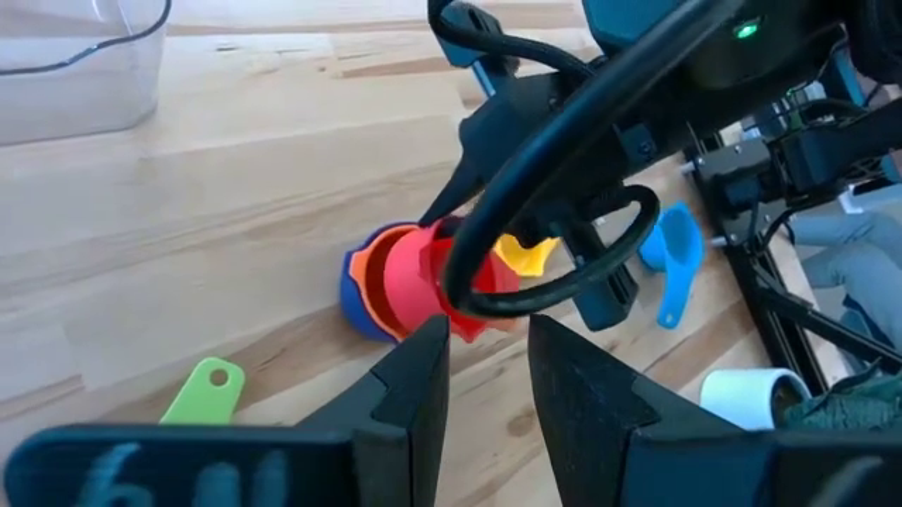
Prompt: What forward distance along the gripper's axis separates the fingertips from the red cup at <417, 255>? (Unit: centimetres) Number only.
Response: 15.8

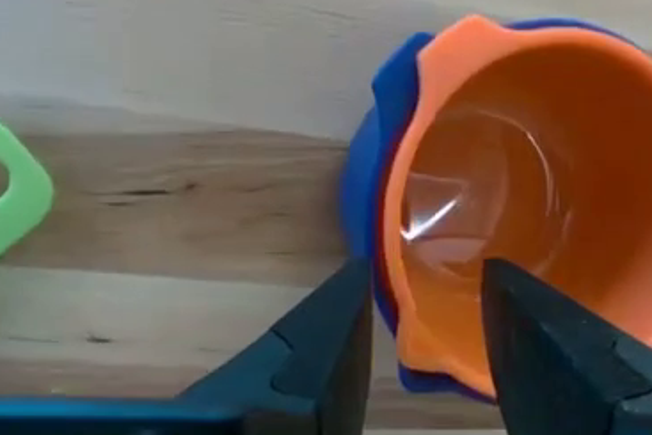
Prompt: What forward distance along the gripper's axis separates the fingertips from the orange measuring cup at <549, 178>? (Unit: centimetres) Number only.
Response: 6.4

